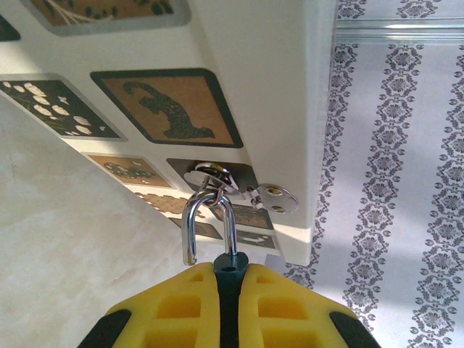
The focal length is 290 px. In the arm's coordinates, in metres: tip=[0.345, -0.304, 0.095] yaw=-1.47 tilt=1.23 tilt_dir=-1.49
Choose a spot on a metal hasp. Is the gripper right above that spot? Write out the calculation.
Metal hasp: pixel (272, 199)
Spot straight below the gripper: (54, 230)
Offset right in the image ≈ 0.010 m
Offset up in the image ≈ 0.027 m
Image right, in the arm's axes = (cos(yaw), sin(yaw)) = (cos(-1.47), sin(-1.47)) = (0.101, -0.995)
Image up, in the arm's axes = (-sin(yaw), cos(yaw)) = (0.995, 0.101)
Move = offset right · image right + offset up · image up = 0.010 · (0.101, -0.995) + 0.027 · (0.995, 0.101) = (0.028, -0.007) m
Goal = tip + move = (0.345, -0.304) + (0.028, -0.007) = (0.373, -0.311) m
Distance to move = √(0.028² + (-0.007)²) = 0.029 m
Lined up (within 0.02 m)? 0.029 ≥ 0.02, so no
